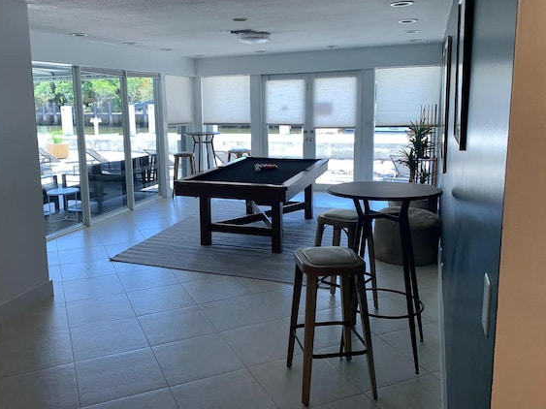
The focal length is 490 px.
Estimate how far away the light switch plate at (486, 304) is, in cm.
110.4
